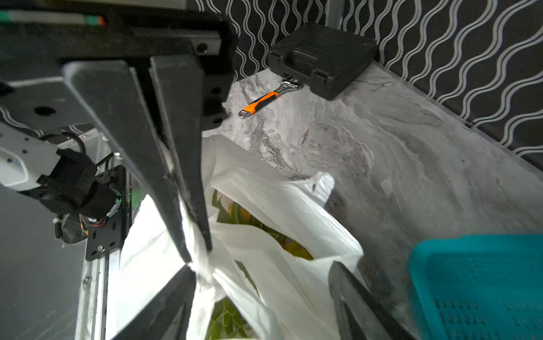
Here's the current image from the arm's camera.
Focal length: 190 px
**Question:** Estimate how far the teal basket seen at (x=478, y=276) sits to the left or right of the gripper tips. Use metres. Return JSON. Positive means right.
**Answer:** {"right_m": 0.279}

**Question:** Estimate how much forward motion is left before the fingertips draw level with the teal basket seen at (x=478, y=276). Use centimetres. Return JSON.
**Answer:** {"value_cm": 10.2}

